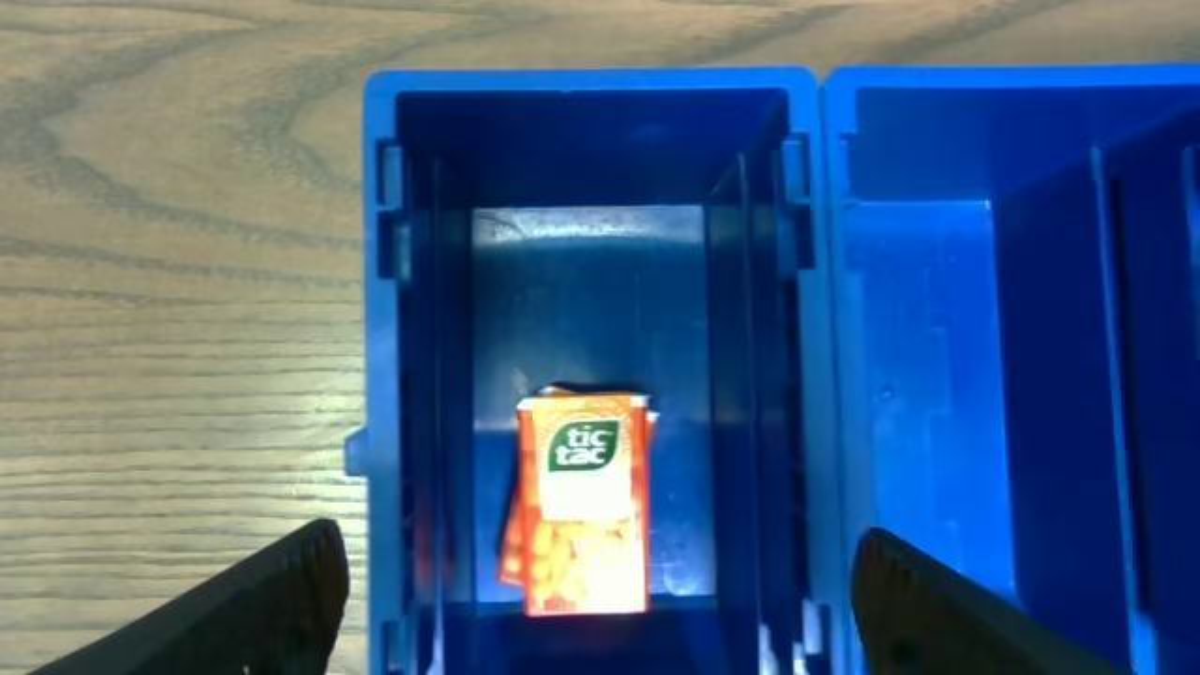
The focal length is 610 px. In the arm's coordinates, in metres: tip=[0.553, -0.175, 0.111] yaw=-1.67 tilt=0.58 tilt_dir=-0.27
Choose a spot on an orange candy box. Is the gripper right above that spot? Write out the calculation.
Orange candy box: pixel (584, 505)
Spot straight below the gripper: (576, 501)
Error right in the image ≈ 0.001 m
Error up in the image ≈ -0.002 m
Image right, in the arm's axes = (cos(yaw), sin(yaw)) = (cos(-1.67), sin(-1.67)) = (-0.099, -0.995)
Image up, in the arm's axes = (-sin(yaw), cos(yaw)) = (0.995, -0.099)
Move = error right * image right + error up * image up = 0.001 * (-0.099, -0.995) + (-0.002) * (0.995, -0.099) = (-0.002, -0.001) m
Goal = tip + move = (0.553, -0.175) + (-0.002, -0.001) = (0.551, -0.176) m
Distance to move = sqrt((-0.002)^2 + (-0.001)^2) = 0.002 m
Lined up (within 0.02 m)? 0.002 < 0.02, so yes
